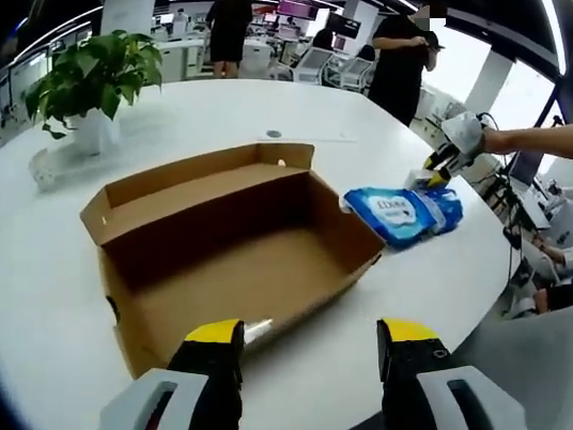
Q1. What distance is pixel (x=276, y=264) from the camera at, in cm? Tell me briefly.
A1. The z-distance from the camera to pixel (x=276, y=264) is 30.6 centimeters.

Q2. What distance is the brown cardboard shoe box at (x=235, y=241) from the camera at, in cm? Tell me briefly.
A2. The z-distance from the camera to the brown cardboard shoe box at (x=235, y=241) is 32.0 centimeters.

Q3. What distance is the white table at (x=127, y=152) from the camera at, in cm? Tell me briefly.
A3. The z-distance from the camera to the white table at (x=127, y=152) is 42.6 centimeters.

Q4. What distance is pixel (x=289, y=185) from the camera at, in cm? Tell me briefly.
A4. The z-distance from the camera to pixel (x=289, y=185) is 31.3 centimeters.

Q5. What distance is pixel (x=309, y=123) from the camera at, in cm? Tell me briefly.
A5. The z-distance from the camera to pixel (x=309, y=123) is 65.1 centimeters.

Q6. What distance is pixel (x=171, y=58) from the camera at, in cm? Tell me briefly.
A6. The z-distance from the camera to pixel (x=171, y=58) is 210.4 centimeters.

